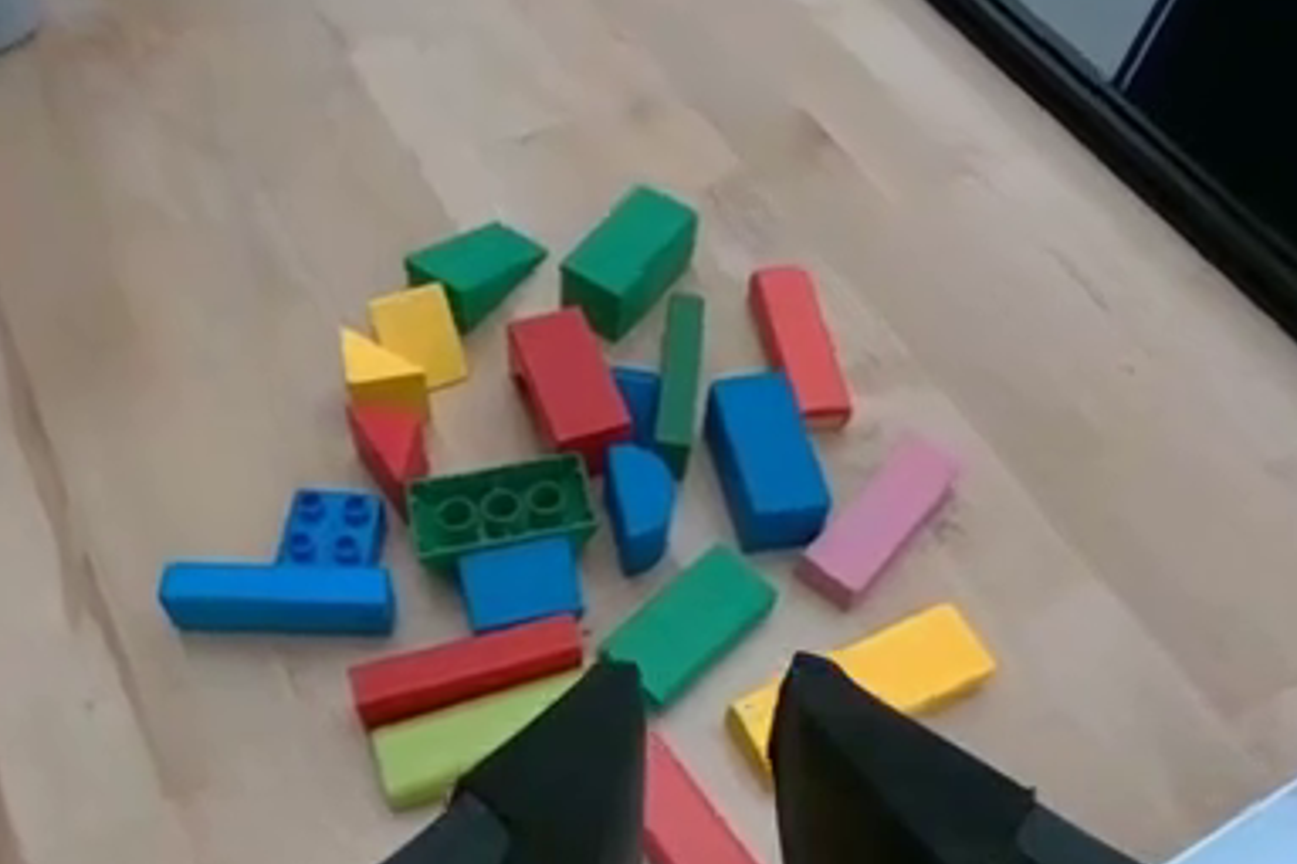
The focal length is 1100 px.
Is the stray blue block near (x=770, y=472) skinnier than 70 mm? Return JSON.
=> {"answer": true}
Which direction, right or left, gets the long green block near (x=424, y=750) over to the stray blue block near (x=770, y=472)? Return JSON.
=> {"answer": "right"}
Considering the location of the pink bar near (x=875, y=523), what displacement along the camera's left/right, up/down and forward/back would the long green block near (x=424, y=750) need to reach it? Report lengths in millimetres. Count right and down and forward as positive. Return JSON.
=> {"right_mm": 156, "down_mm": -71, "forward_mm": 55}
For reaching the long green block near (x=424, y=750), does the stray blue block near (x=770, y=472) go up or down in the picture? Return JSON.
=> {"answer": "down"}
